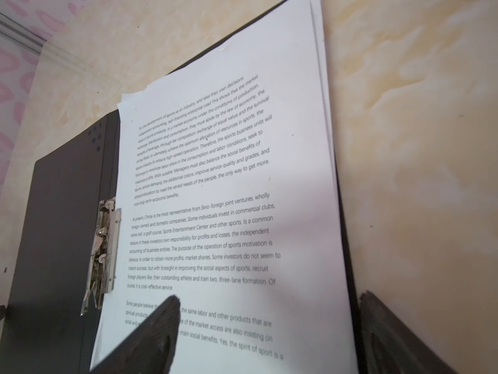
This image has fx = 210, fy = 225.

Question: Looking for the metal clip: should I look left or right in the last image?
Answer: Left

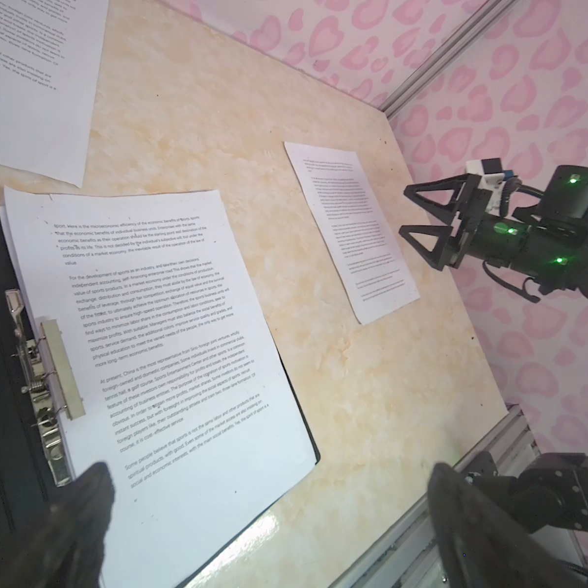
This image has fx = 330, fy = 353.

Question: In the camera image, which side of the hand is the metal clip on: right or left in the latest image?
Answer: Left

